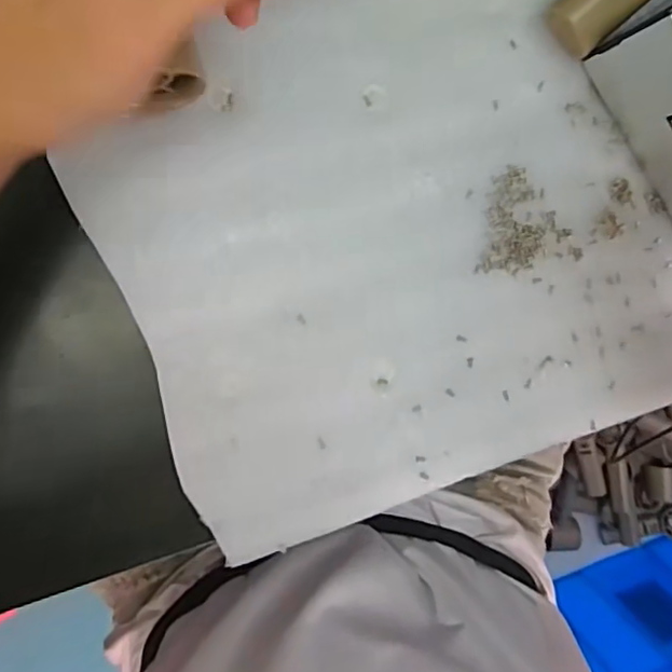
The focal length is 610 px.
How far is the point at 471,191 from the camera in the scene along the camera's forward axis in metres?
0.317

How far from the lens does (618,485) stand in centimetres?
105.3

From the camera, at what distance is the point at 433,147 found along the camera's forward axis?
1.022 feet

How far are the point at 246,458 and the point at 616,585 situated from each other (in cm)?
103.5

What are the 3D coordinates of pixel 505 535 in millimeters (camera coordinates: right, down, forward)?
(136, 155, 516)

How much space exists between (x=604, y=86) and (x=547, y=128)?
41 mm

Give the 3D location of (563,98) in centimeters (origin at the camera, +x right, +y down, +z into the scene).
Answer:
(12.6, -13.2, 31.7)

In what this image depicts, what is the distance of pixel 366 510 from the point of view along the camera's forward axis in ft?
1.101

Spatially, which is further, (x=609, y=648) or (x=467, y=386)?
(x=609, y=648)

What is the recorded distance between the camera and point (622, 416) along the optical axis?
1.144 feet

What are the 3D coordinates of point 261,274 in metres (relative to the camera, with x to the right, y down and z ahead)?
(-0.038, -0.033, 0.313)

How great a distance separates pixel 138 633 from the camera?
1.630 feet

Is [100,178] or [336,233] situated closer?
[100,178]

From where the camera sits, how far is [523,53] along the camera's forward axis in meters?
0.309

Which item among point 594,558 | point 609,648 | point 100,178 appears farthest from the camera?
point 594,558

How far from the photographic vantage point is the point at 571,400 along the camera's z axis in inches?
13.62

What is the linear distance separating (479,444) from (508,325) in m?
0.067

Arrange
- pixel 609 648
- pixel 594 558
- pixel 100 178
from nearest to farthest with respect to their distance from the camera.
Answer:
pixel 100 178 → pixel 609 648 → pixel 594 558

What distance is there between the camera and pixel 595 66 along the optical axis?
1.026ft

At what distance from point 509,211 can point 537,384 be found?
9.7 cm

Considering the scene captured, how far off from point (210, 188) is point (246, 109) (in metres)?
0.045

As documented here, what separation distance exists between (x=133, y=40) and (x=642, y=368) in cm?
32.0

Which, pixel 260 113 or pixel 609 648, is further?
pixel 609 648
